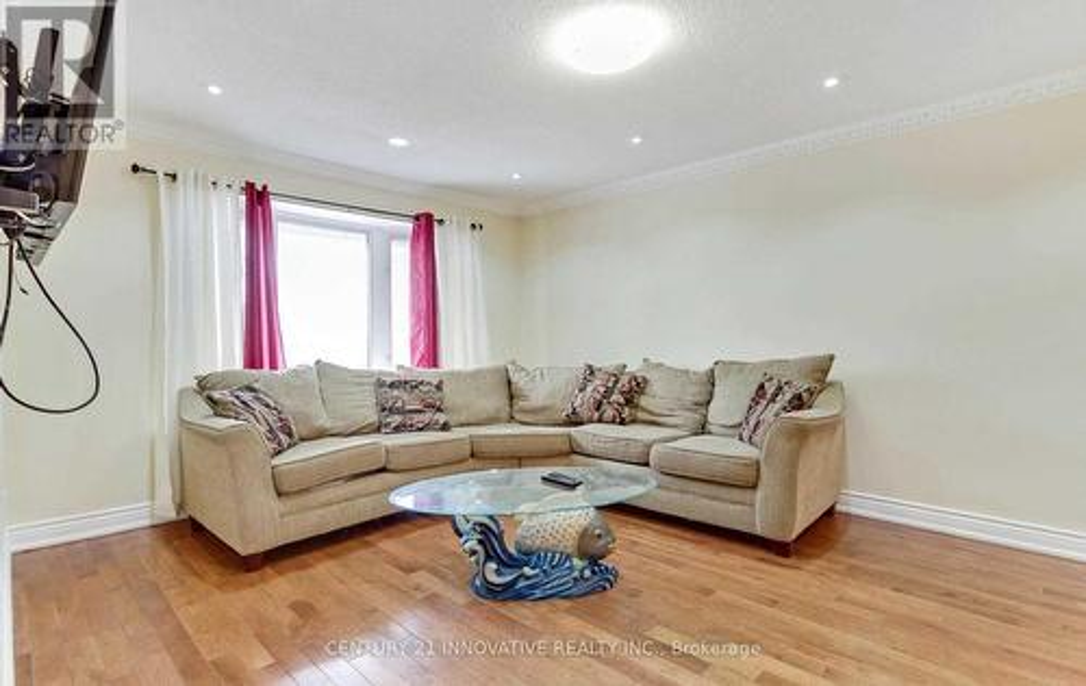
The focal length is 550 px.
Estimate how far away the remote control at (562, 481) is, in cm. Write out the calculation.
Edges: (542, 474), (581, 485)
True size parallel to the image plane ~ 18.1 cm
Apparent size = sqrt((581 - 542)**2 + (485 - 474)**2) = 41 px
Distance = focal length * true size / apparent size = 550 * 18.1 / 41 = 242.8 cm
